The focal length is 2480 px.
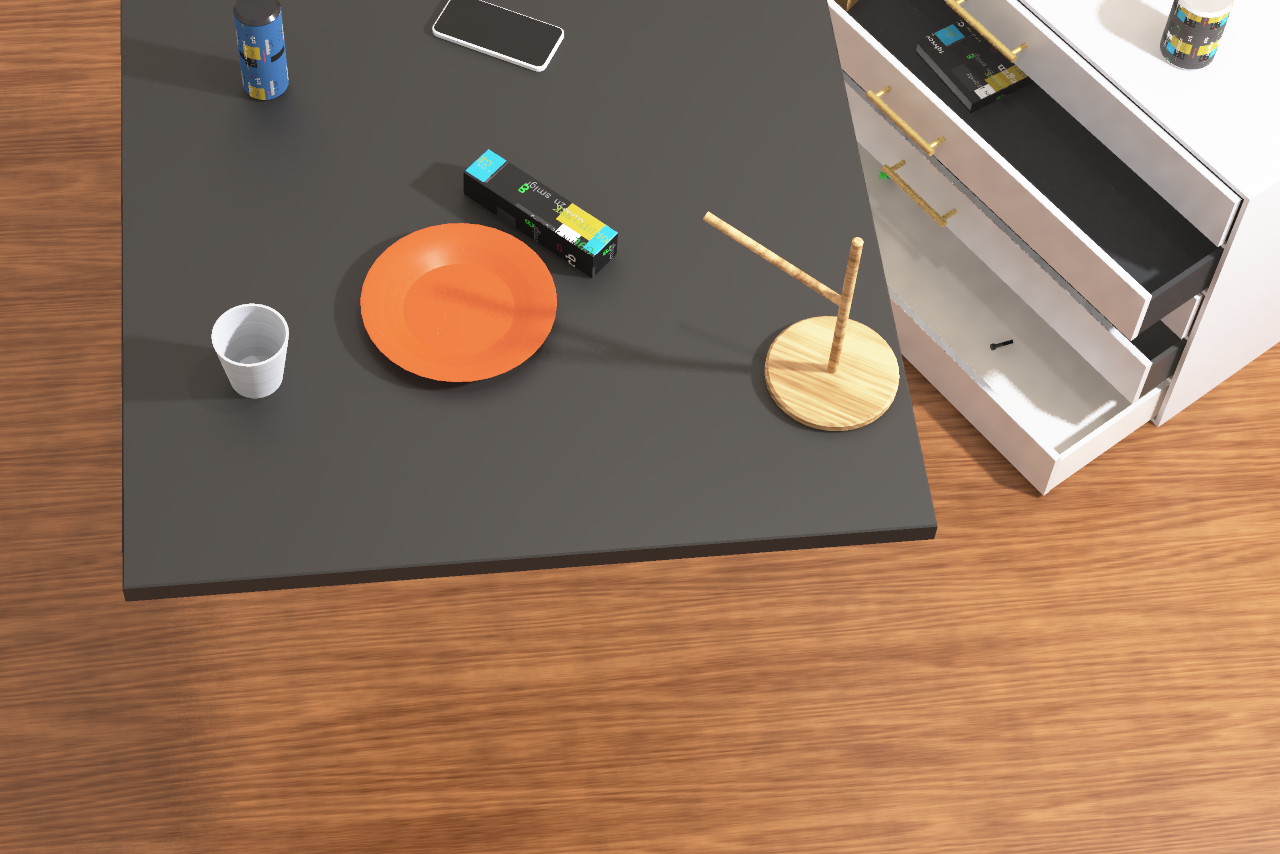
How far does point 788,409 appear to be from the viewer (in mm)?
2650

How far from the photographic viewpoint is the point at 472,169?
277.2 centimetres

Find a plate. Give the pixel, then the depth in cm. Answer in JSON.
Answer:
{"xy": [458, 302], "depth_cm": 271.6}

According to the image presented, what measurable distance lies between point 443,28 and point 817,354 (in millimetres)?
625

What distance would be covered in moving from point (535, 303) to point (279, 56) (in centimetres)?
42.3

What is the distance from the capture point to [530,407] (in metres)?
2.65

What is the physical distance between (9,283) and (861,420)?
156.3 cm

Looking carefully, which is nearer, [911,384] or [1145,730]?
[1145,730]

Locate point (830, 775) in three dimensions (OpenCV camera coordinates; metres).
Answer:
(0.253, 0.462, 3.289)

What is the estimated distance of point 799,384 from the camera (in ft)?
8.74

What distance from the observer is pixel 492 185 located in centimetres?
276.1

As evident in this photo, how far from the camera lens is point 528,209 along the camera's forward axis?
108.06 inches

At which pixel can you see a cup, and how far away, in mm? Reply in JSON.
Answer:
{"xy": [252, 348], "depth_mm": 2657}

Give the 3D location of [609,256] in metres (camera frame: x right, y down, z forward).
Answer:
(-0.034, -0.189, 2.753)

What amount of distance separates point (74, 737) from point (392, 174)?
0.95m

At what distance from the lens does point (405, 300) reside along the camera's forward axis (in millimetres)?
2714

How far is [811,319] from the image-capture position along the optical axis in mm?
2714

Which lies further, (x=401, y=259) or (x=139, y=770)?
(x=139, y=770)

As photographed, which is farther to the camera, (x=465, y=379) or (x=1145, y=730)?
(x=1145, y=730)
